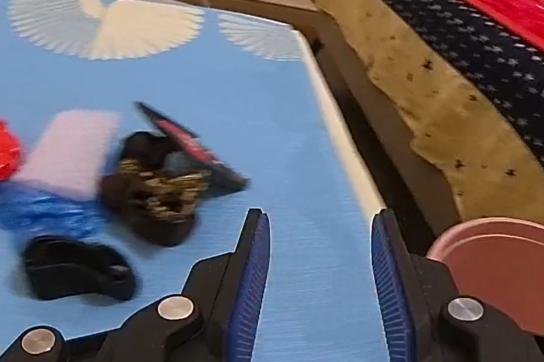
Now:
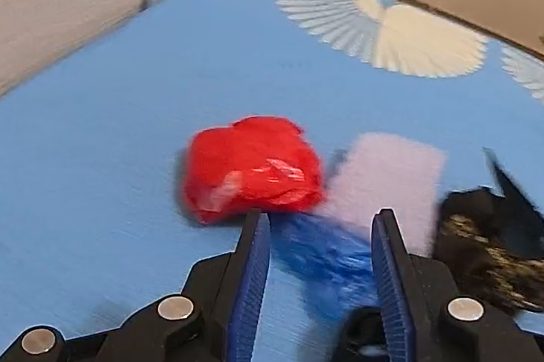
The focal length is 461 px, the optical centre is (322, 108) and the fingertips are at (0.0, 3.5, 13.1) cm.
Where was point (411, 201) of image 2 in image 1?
[84, 156]
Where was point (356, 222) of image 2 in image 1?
[41, 179]
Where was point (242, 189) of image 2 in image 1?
out of view
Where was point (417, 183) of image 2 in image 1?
[92, 142]
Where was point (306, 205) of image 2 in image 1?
[3, 174]
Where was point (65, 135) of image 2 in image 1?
out of view
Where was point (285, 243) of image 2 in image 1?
out of view
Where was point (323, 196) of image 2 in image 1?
[18, 166]
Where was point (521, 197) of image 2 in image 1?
[184, 132]
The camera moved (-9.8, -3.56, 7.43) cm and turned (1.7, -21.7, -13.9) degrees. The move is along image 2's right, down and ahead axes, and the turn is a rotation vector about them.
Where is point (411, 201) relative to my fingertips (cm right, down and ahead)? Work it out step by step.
In image 1: (84, 156)
Lens distortion: too large to triangulate
Depth by eye ≈ 24.3 cm
Right of the camera = (x - centre x) × depth / focal length = (411 - 322) × 24.3 / 461 = 4.7 cm
Down from the camera = (y - centre y) × depth / focal length = (201 - 108) × 24.3 / 461 = 4.9 cm
From the fingertips = (right, down, depth) - fingertips = (4.7, 4.9, 24.3) - (0.0, 3.5, 13.1) = (4.7, 1.4, 11.2) cm
Between the fingers? no
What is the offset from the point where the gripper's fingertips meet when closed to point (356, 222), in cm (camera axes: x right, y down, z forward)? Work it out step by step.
In image 1: (41, 179)
Lens distortion: too large to triangulate
Depth by eye ≈ 22.0 cm
Right of the camera ≈ 1.7 cm
Down from the camera ≈ 5.6 cm
From the fingertips = (right, down, depth) - fingertips = (1.7, 5.6, 22.0) - (0.0, 3.5, 13.1) = (1.7, 2.1, 8.9) cm
Between the fingers? no
